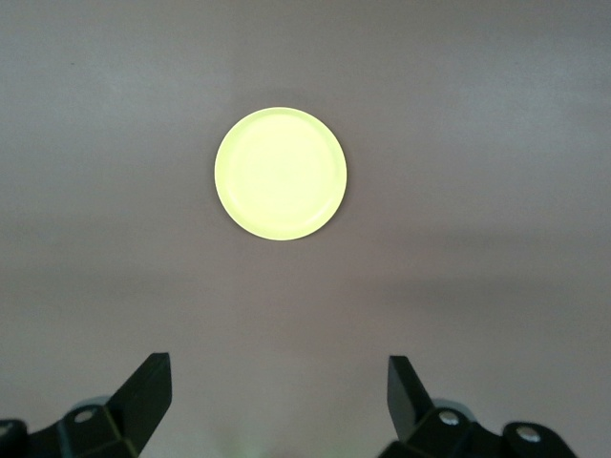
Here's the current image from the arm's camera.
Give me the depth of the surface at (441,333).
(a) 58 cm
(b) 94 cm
a

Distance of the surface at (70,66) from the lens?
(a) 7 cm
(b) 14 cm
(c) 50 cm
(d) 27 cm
c

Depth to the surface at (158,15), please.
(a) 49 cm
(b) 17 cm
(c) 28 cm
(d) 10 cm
a

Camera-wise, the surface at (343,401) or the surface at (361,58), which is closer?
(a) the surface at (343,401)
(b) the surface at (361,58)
b

